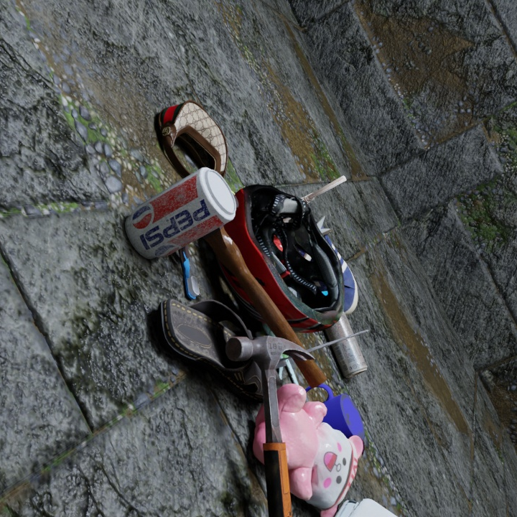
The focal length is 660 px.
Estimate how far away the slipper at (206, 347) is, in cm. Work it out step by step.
Edge pixels: (159, 305), (260, 373)
Physical size across the line of sight ~ 16.7 cm
Size in pixels = sqrt((260 - 159)**2 + (373 - 305)**2) = 122 px
Distance from the camera = focal length * physical size / size in pixels = 660 * 16.7 / 122 = 90.3 cm
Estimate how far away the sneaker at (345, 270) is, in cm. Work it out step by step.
Edge pixels: (324, 216), (354, 310)
Physical size across the line of sight ~ 21.4 cm
Size in pixels = sqrt((354 - 324)**2 + (310 - 216)**2) = 99 px
Distance from the camera = focal length * physical size / size in pixels = 660 * 21.4 / 99 = 142.7 cm
